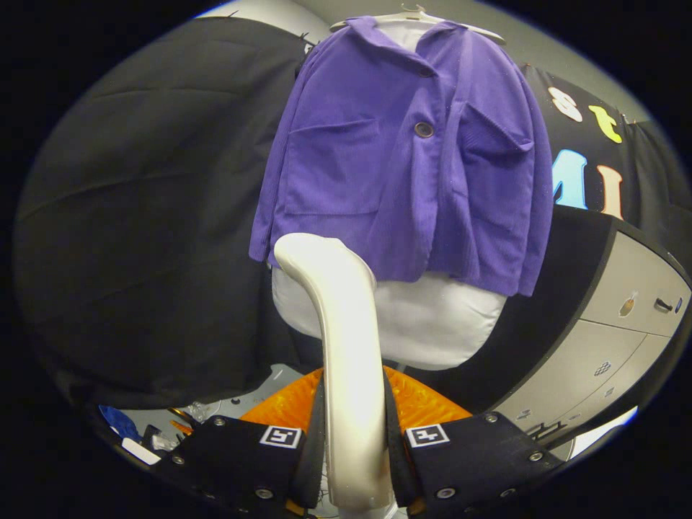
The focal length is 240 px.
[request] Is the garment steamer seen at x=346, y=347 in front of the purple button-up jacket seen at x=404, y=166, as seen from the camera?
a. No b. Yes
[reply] b.
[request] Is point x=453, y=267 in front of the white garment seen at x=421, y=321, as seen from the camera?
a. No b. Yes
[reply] b.
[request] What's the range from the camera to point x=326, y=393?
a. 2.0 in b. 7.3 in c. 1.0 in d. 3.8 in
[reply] d.
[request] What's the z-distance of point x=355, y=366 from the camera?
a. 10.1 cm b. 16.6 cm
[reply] a.
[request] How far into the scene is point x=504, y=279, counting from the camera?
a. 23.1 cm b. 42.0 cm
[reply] a.
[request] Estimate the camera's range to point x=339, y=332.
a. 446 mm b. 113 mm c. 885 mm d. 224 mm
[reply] b.
